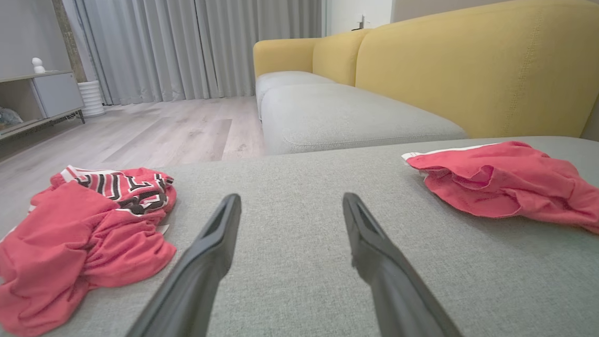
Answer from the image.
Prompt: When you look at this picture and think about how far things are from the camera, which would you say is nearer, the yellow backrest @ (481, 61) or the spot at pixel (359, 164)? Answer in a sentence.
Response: In the comparison between the yellow backrest @ (481, 61) and the spot at pixel (359, 164), the closer to the camera is the spot at pixel (359, 164).

